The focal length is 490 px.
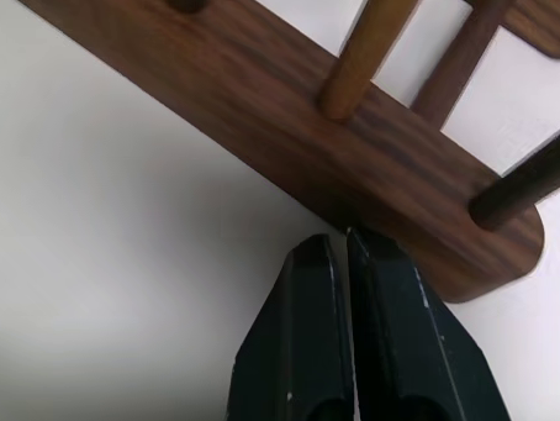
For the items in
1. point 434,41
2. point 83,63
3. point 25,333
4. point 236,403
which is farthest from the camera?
point 434,41

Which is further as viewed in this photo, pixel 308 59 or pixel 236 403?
pixel 308 59

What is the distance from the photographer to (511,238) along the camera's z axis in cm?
9.7

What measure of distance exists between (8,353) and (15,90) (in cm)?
5.7

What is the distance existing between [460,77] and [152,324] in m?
0.10

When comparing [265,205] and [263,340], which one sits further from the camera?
[265,205]

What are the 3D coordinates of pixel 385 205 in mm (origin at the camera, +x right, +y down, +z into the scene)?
(21, -1, 95)

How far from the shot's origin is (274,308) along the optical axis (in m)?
0.07

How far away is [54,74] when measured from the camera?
0.370 feet

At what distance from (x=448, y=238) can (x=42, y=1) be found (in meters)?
0.11

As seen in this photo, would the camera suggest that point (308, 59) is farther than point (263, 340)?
Yes

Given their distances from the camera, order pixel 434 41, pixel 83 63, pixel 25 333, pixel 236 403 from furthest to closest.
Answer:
pixel 434 41 → pixel 83 63 → pixel 25 333 → pixel 236 403

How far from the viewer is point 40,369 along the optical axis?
0.09 metres

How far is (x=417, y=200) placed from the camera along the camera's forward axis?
0.312ft

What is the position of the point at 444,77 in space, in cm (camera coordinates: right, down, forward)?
(4.4, -3.6, 12.9)

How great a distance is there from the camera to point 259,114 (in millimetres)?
98

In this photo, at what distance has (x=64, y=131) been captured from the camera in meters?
0.11

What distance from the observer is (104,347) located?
0.304 feet

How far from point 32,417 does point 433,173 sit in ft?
0.29

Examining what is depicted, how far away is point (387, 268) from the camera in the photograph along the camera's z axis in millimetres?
74

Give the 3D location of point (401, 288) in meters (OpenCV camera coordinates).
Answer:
(0.018, 0.011, 0.071)

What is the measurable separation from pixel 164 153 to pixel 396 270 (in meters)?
0.06
